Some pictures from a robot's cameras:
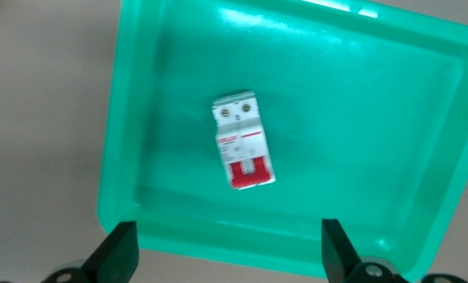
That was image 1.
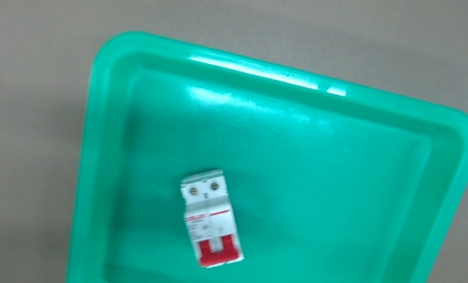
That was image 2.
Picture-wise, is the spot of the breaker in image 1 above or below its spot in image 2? Above.
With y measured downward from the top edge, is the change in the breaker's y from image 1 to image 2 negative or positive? Positive.
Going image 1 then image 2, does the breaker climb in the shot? No.
